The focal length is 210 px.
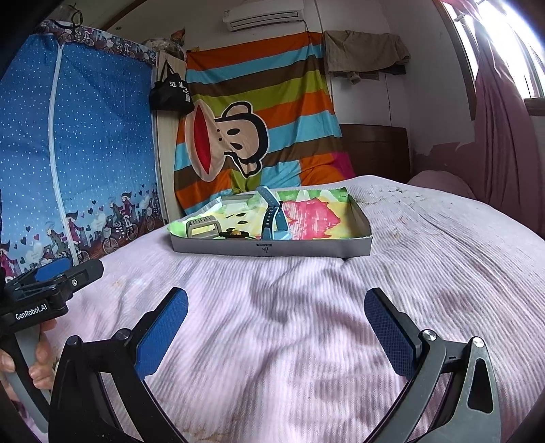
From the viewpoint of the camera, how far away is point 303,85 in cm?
141.8

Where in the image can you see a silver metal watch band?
(203,227)

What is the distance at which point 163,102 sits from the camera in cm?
103.3

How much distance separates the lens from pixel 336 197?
49.3cm

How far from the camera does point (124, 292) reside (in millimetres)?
224

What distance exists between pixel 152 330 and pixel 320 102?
177.8 cm

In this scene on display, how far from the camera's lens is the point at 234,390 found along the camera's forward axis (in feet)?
0.416

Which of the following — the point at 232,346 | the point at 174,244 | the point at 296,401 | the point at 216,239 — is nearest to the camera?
the point at 296,401

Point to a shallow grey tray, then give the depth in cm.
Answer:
[306, 248], 30.1 cm

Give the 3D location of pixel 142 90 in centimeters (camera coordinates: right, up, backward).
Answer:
(-83.3, 88.7, -90.8)

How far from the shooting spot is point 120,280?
243 mm

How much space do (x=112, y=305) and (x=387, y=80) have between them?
7.262ft

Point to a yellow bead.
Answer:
(235, 233)

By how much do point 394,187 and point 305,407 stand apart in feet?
1.802

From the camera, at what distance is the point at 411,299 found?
0.175 metres

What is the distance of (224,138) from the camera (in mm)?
1458

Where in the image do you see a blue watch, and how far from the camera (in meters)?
(272, 218), 0.324 meters

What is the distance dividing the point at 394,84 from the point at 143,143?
207.8 cm

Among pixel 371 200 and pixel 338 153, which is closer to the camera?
pixel 371 200

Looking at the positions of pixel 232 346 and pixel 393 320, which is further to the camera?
pixel 232 346

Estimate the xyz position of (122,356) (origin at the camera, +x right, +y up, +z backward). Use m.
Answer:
(-0.054, -0.045, -0.049)
